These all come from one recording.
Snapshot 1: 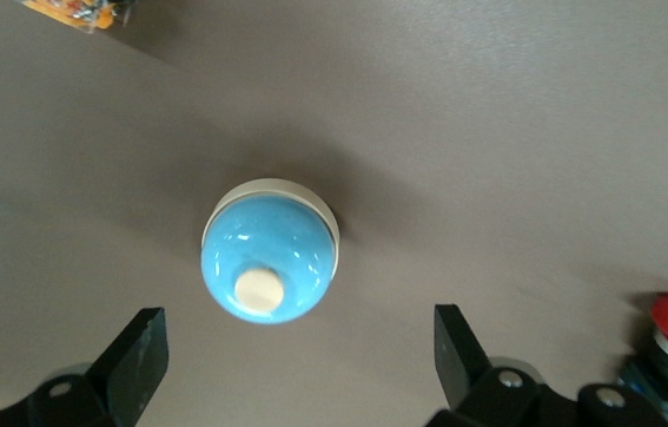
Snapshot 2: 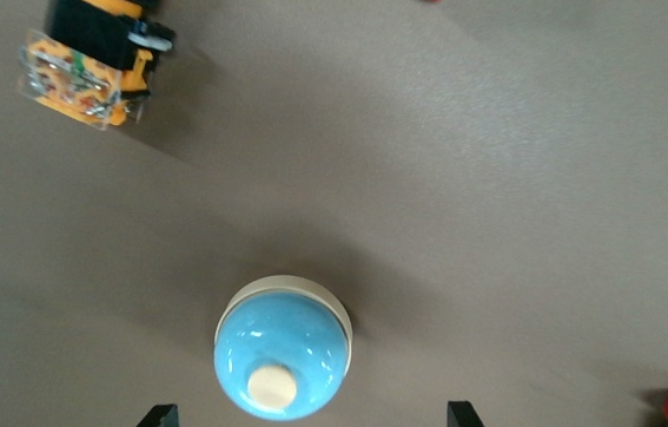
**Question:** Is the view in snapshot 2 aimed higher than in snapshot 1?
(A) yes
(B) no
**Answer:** (A)

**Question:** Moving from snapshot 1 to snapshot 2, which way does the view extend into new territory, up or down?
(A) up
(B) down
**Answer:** (A)

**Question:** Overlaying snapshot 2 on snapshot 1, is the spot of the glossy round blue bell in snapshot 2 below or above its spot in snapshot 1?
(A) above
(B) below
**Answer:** (B)

